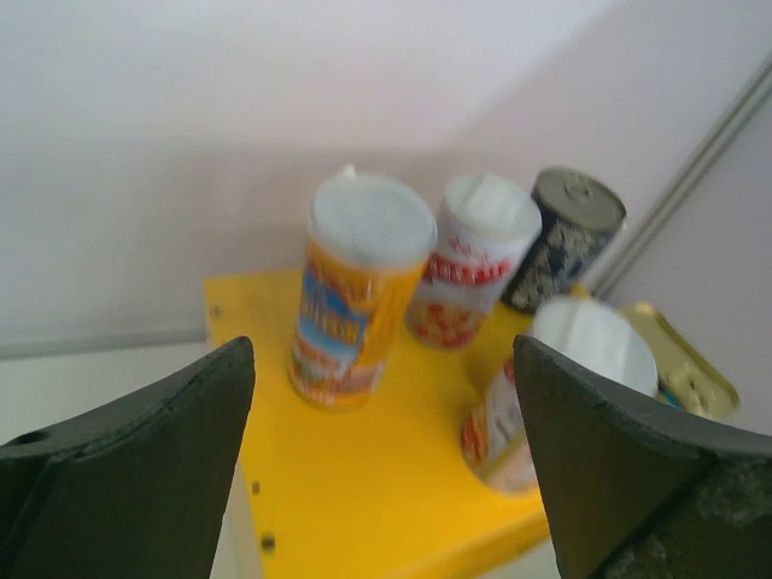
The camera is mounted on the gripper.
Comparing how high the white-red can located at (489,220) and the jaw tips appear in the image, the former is higher.
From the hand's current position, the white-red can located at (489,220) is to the right.
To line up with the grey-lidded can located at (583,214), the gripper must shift right.
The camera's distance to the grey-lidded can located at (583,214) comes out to 35.7 cm.
